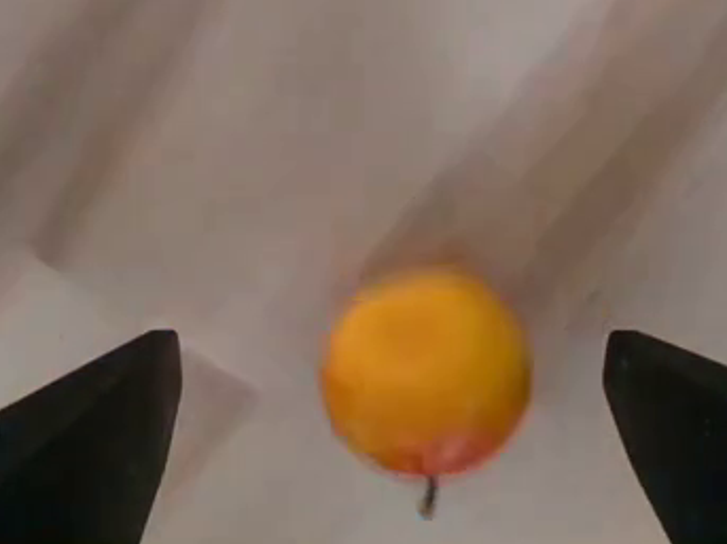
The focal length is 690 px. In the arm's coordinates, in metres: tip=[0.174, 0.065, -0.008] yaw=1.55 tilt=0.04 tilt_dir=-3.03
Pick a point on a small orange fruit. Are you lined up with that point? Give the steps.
Small orange fruit: at (427, 369)
Spot straight below the gripper: (399, 366)
Error right in the picture ≈ 0.002 m
Error up in the picture ≈ 0.007 m
Picture right, in the arm's axes = (cos(yaw), sin(yaw)) = (cos(1.55), sin(1.55)) = (0.021, 1.000)
Picture up, in the arm's axes = (-sin(yaw), cos(yaw)) = (-1.000, 0.021)
Move = error right × picture right + error up × picture up = 0.002 × (0.021, 1.000) + 0.007 × (-1.000, 0.021) = (-0.007, 0.002) m
Target = tip + move = (0.174, 0.065) + (-0.007, 0.002) = (0.167, 0.067) m
Length of the move = √((-0.007)² + 0.002²) = 0.007 m
Lined up (within 0.02 m)? 0.007 < 0.02, so yes
